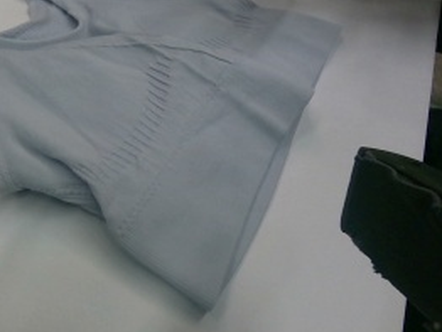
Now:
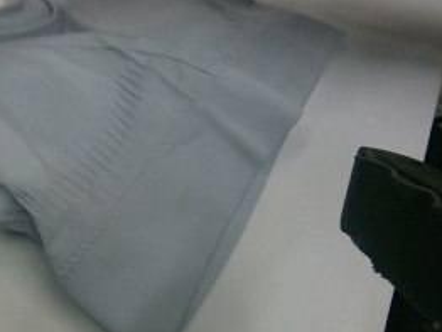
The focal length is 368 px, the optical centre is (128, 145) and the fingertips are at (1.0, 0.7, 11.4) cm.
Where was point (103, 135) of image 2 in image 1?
[141, 118]
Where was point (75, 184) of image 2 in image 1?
[122, 158]
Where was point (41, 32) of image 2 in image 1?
[72, 38]
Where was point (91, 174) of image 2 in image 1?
[135, 150]
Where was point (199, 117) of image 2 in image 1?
[224, 99]
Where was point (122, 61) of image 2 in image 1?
[150, 55]
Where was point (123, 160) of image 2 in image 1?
[162, 138]
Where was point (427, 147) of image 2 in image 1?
[427, 128]
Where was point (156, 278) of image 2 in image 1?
[202, 234]
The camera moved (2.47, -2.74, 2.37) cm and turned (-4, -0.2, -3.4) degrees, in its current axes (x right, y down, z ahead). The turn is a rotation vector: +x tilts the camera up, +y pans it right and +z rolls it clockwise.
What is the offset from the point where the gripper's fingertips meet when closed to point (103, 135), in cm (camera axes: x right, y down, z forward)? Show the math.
Match in image 1: (141, 118)
Lens distortion: small
Without the rotation = (141, 118) rotated by (4, 0.2, 3.4) degrees = (145, 93)
Parallax in x = 145 − 103 = 42 px
Pixels from centre = 145 − 128 = 17 px
Depth = (focal length × move right − pixels from centre × move ahead) ÷ parallax = (368 × 2.47 − 17 × 2.37) ÷ 42 = (908.96 − 40.29) ÷ 42 = 868.67 ÷ 42 = 20.7 cm
Right of the camera = (x − centre x) × depth ÷ focal length = (103 − 128) × 20.7 ÷ 368 = -1.4 cm
Down from the camera = (y − centre y) × depth ÷ focal length = (135 − 145) × 20.7 ÷ 368 = -0.6 cm
Offset = (right, down, depth) − fingertips = (-1.4, -0.6, 20.7) − (1.0, 0.7, 11.4) = (-2.4, -1.3, 9.3) cm
Would closing now pinch that exact spot? no
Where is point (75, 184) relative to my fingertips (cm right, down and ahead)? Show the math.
Match in image 1: (122, 158)
Lens distortion: small
Without the rotation = (122, 158) rotated by (4, 0.2, 3.4) degrees = (123, 132)
Parallax in y = 132 − 184 = -52 px
Pixels from centre = 132 − 145 = -13 px
Depth = (focal length × move down − pixels from centre × move ahead) ÷ parallax = (368 × (-2.74) − (-13) × 2.37) ÷ (-52) = (-1008.32 − (-30.81)) ÷ (-52) = -977.51 ÷ (-52) = 18.8 cm
Right of the camera = (x − centre x) × depth ÷ focal length = (75 − 128) × 18.8 ÷ 368 = -2.7 cm
Down from the camera = (y − centre y) × depth ÷ focal length = (184 − 145) × 18.8 ÷ 368 = 2.0 cm
Offset = (right, down, depth) − fingertips = (-2.7, 2.0, 18.8) − (1.0, 0.7, 11.4) = (-3.7, 1.3, 7.4) cm
Would closing now pinch that exact spot? no
